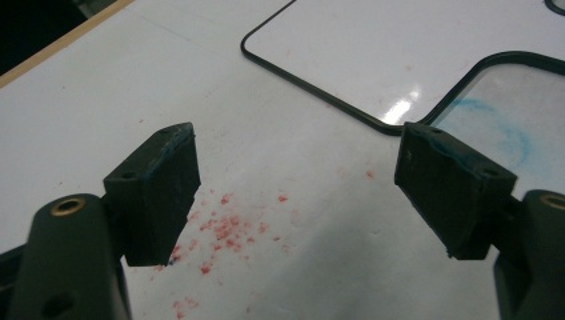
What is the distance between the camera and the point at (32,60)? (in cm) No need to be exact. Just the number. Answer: 35
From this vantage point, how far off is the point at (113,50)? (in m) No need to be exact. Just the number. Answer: 0.29
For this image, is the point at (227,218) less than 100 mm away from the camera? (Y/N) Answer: N.
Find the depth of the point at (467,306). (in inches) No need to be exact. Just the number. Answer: 4
